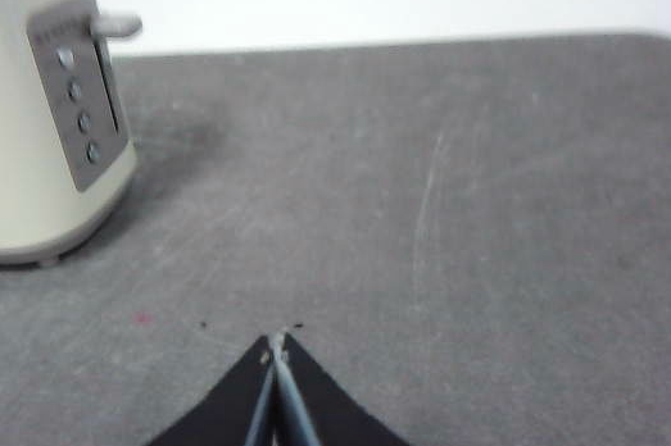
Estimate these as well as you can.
what's the forward distance to the button located at (64, 54) from the fingertips along the gripper's axis
(Unit: mm) Digits only.
255
Is the button located at (64, 54) leftward or rightward of the gripper?
left
In the end effector frame, what up/down move lines me up with the button located at (64, 54), in mm? Digits only. Positive means up.
+49
